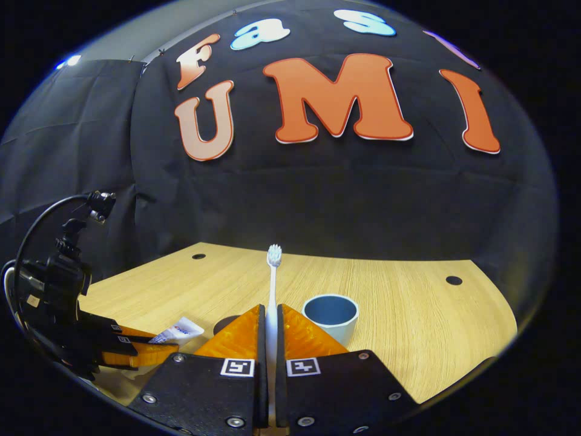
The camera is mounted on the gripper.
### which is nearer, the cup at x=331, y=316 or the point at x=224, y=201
The cup at x=331, y=316.

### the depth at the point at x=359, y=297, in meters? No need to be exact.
Approx. 0.39 m.

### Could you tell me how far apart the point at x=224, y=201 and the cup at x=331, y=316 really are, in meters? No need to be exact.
Approx. 0.60 m.

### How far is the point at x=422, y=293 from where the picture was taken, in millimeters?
Approx. 348 mm.

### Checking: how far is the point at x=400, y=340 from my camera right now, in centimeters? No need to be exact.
Approx. 23 cm.

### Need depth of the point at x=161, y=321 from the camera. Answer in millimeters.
Approx. 303 mm.

